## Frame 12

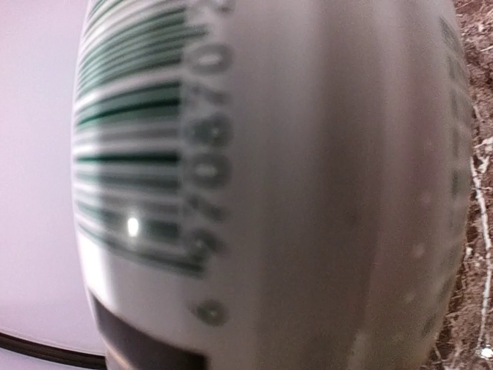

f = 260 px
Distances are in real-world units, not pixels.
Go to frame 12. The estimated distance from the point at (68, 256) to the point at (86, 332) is 18.9 centimetres.
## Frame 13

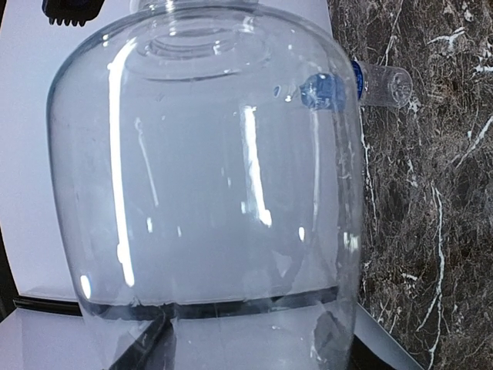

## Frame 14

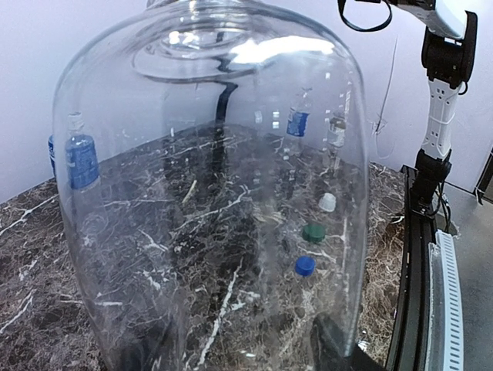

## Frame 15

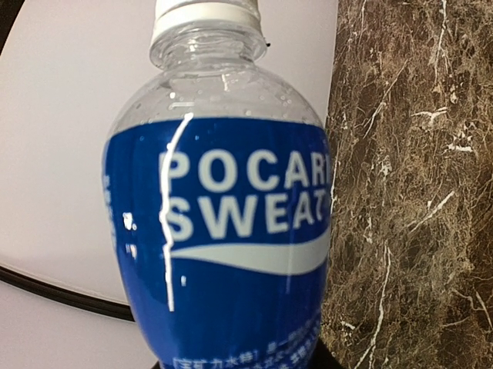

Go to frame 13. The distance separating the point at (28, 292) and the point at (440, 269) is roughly 95.8 centimetres.
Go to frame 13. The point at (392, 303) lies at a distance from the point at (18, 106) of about 96.1 centimetres.
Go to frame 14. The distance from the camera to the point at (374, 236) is 44.4 centimetres.
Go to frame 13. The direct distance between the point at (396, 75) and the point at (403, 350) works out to 46.5 centimetres.
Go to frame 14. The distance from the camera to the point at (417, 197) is 54.3 centimetres.
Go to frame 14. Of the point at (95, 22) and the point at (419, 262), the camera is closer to the point at (419, 262).
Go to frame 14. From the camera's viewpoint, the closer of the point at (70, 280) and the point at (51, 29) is the point at (70, 280).
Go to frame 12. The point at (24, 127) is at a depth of 45.8 centimetres.
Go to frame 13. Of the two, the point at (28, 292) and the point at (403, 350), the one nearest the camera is the point at (403, 350).
